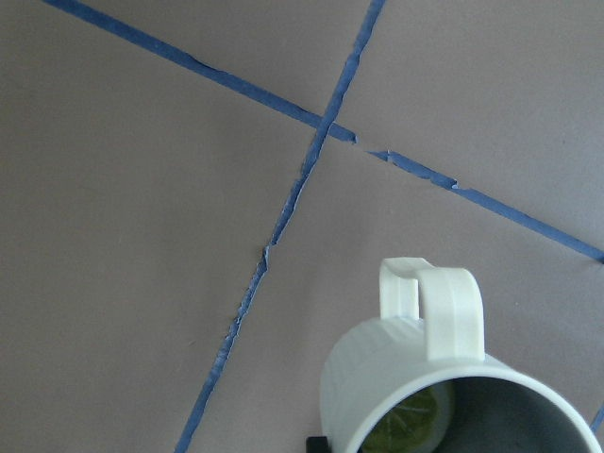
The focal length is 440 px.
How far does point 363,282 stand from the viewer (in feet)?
1.250

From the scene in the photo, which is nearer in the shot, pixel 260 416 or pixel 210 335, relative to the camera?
pixel 210 335

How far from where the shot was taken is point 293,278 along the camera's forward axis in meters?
0.368

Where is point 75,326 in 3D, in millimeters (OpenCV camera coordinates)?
(-177, 76, 342)

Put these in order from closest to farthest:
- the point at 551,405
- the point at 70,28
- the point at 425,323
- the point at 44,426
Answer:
1. the point at 425,323
2. the point at 551,405
3. the point at 70,28
4. the point at 44,426

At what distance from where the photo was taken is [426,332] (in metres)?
0.145

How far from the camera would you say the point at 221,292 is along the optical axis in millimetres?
359

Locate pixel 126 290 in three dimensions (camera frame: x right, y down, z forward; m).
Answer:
(-0.137, 0.048, 0.344)

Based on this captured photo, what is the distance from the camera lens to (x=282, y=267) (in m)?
0.364

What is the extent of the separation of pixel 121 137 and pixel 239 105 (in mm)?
89

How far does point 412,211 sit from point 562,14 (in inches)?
8.02

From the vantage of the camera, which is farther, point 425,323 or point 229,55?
point 229,55

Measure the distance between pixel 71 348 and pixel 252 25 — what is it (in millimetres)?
284

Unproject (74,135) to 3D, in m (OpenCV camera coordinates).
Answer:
(-0.163, -0.067, 0.312)

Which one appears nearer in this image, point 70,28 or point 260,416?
point 70,28

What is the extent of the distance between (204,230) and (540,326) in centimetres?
33.3

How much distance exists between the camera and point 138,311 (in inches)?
13.74

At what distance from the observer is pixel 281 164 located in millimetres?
345

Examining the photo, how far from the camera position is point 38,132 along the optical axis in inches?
12.10

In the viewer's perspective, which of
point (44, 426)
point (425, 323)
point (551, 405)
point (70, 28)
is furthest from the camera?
point (44, 426)

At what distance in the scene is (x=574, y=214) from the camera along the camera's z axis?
1.332ft

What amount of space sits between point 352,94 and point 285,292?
169mm

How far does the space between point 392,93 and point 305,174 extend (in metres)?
0.094
